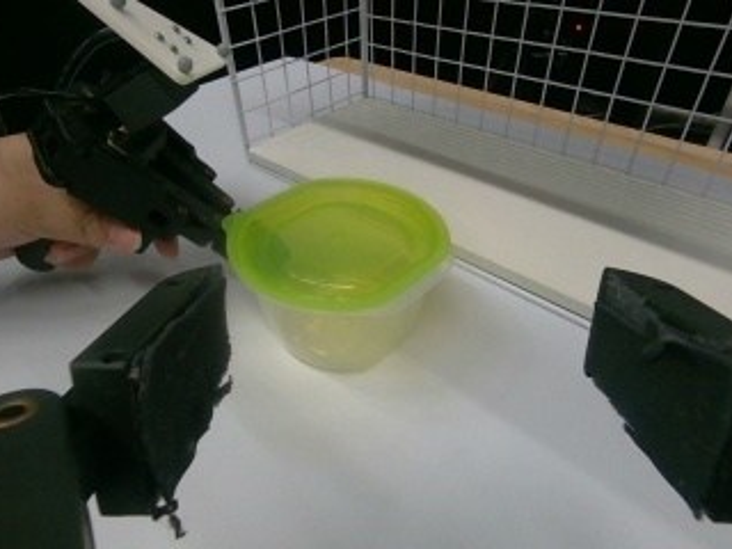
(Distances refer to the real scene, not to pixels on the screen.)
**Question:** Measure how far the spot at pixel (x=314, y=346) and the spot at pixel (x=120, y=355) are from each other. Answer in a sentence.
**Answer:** A string stretched from the spot at pixel (x=314, y=346) to the spot at pixel (x=120, y=355) would measure 17.9 centimetres.

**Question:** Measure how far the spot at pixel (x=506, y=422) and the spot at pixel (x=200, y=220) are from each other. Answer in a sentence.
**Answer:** A string stretched from the spot at pixel (x=506, y=422) to the spot at pixel (x=200, y=220) would measure 18.6 centimetres.

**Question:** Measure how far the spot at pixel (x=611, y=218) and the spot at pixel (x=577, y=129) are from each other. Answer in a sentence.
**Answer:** A string stretched from the spot at pixel (x=611, y=218) to the spot at pixel (x=577, y=129) would measure 15.1 centimetres.

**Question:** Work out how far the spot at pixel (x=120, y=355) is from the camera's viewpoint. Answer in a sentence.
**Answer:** The camera sees the spot at pixel (x=120, y=355) at a depth of 6.5 centimetres.

